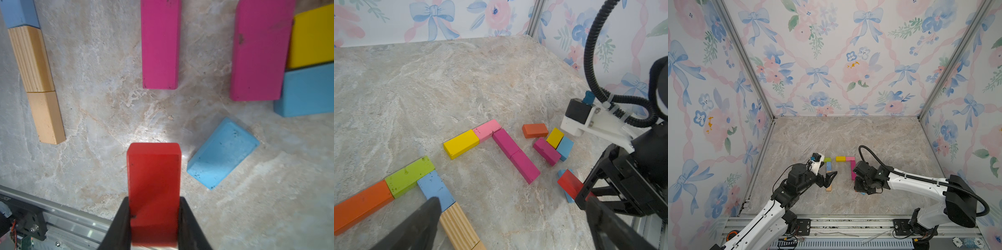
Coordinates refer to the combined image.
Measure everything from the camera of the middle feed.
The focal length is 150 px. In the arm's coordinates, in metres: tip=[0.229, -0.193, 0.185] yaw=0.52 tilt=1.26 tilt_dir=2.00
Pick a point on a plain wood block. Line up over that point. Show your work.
Plain wood block: at (459, 227)
Where the gripper would land: (482, 244)
Error right in the image ≈ -0.035 m
Error up in the image ≈ 0.013 m
Image right, in the arm's axes = (cos(yaw), sin(yaw)) = (cos(0.52), sin(0.52)) = (0.868, 0.497)
Image up, in the arm's axes = (-sin(yaw), cos(yaw)) = (-0.497, 0.868)
Move = error right · image right + error up · image up = -0.035 · (0.868, 0.497) + 0.013 · (-0.497, 0.868) = (-0.037, -0.006) m
New position = tip + move = (0.229, -0.193) + (-0.037, -0.006) = (0.192, -0.199) m
Length of the move = √((-0.037)² + (-0.006)²) = 0.037 m
Lined up to begin with (within 0.02 m)? 0.037 ≥ 0.02, so no
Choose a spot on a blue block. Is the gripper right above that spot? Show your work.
Blue block: at (435, 187)
Where the gripper would land: (482, 244)
Error right in the image ≈ -0.080 m
Error up in the image ≈ 0.058 m
Image right, in the arm's axes = (cos(yaw), sin(yaw)) = (cos(0.52), sin(0.52)) = (0.868, 0.497)
Image up, in the arm's axes = (-sin(yaw), cos(yaw)) = (-0.497, 0.868)
Move = error right · image right + error up · image up = -0.080 · (0.868, 0.497) + 0.058 · (-0.497, 0.868) = (-0.098, 0.011) m
New position = tip + move = (0.229, -0.193) + (-0.098, 0.011) = (0.131, -0.182) m
Length of the move = √((-0.098)² + 0.011²) = 0.099 m
Lined up (within 0.02 m)? 0.099 ≥ 0.02, so no
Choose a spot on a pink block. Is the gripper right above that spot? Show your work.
Pink block: at (486, 129)
Where the gripper would land: (482, 244)
Error right in the image ≈ -0.017 m, after correcting for the viewing angle (in raw pixels, the point is right of the landing spot)
Error up in the image ≈ 0.175 m
Image right, in the arm's axes = (cos(yaw), sin(yaw)) = (cos(0.52), sin(0.52)) = (0.868, 0.497)
Image up, in the arm's axes = (-sin(yaw), cos(yaw)) = (-0.497, 0.868)
Move = error right · image right + error up · image up = -0.017 · (0.868, 0.497) + 0.175 · (-0.497, 0.868) = (-0.102, 0.143) m
New position = tip + move = (0.229, -0.193) + (-0.102, 0.143) = (0.127, -0.050) m
Length of the move = √((-0.102)² + 0.143²) = 0.176 m
Lined up (within 0.02 m)? 0.176 ≥ 0.02, so no
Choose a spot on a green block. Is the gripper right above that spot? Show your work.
Green block: at (409, 177)
Where the gripper would land: (482, 244)
Error right in the image ≈ -0.119 m
Error up in the image ≈ 0.068 m
Image right, in the arm's axes = (cos(yaw), sin(yaw)) = (cos(0.52), sin(0.52)) = (0.868, 0.497)
Image up, in the arm's axes = (-sin(yaw), cos(yaw)) = (-0.497, 0.868)
Move = error right · image right + error up · image up = -0.119 · (0.868, 0.497) + 0.068 · (-0.497, 0.868) = (-0.137, 0.000) m
New position = tip + move = (0.229, -0.193) + (-0.137, 0.000) = (0.092, -0.193) m
Length of the move = √((-0.137)² + 0.000²) = 0.137 m
Lined up (within 0.02 m)? 0.137 ≥ 0.02, so no
